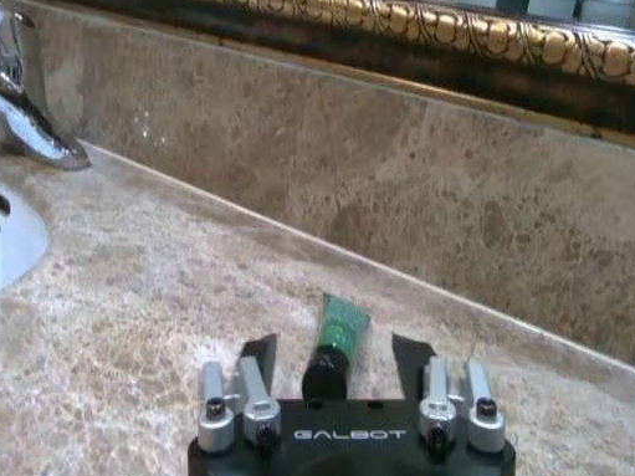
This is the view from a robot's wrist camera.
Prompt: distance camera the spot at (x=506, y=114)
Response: It's about 32.2 cm away.

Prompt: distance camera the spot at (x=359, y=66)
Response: It's about 36.4 cm away.

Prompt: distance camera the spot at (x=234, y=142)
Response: It's about 43.1 cm away.

